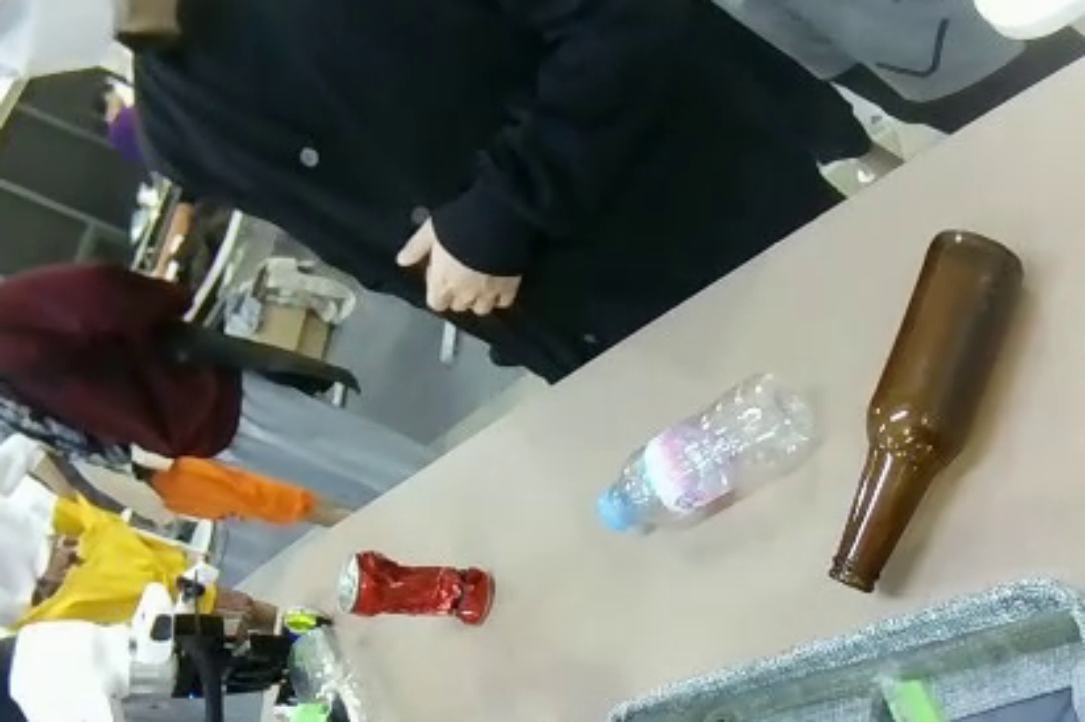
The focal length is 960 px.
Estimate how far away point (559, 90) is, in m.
0.676
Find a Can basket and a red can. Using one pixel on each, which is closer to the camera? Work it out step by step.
Can basket: at (1059, 607), depth ≈ 33.6 cm
Red can: at (414, 583), depth ≈ 79.1 cm
Comparison: 33.6 < 79.1
Closer: Can basket
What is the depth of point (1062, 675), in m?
0.388
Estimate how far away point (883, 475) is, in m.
0.484
